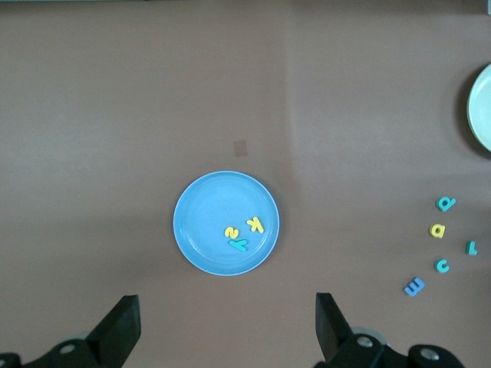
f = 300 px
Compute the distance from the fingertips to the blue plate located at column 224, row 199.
40.8 centimetres
